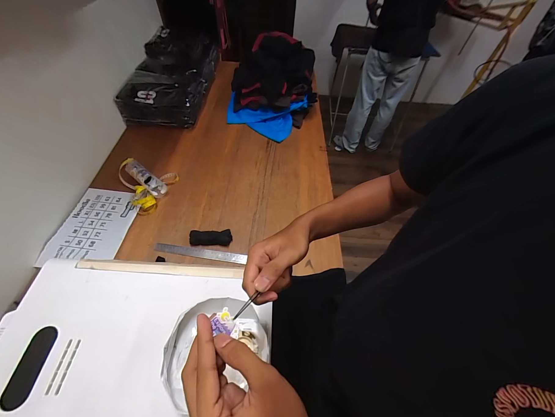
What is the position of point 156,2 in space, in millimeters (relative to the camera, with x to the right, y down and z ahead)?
(-627, -1066, 1245)

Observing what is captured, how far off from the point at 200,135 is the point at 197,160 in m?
0.216

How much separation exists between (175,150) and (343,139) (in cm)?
174.8

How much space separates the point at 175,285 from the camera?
20.85 inches

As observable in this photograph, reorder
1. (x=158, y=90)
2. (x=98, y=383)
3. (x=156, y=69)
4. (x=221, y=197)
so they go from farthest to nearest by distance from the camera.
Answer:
1. (x=156, y=69)
2. (x=158, y=90)
3. (x=221, y=197)
4. (x=98, y=383)

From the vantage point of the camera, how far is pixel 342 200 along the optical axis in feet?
1.387

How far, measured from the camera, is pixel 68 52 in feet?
3.175

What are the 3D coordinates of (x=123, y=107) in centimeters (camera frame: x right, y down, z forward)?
(-63.9, -42.1, 100.1)

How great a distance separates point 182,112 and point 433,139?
0.968 m

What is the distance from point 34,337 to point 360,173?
2264 mm

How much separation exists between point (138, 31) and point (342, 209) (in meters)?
1.339

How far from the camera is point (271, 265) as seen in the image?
0.958ft

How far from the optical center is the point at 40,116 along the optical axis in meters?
1.039

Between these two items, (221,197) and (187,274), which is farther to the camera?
(221,197)

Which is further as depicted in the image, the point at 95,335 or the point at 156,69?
the point at 156,69

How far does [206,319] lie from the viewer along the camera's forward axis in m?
0.232

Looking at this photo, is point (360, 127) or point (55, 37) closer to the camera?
point (55, 37)

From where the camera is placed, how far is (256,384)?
20.0 cm

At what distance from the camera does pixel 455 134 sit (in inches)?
11.03

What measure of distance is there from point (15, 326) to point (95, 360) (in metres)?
0.173

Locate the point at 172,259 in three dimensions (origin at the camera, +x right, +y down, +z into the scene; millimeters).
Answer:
(-321, 156, 735)

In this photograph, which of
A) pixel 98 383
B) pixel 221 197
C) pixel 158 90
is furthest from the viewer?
pixel 158 90

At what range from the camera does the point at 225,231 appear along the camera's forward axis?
773 millimetres
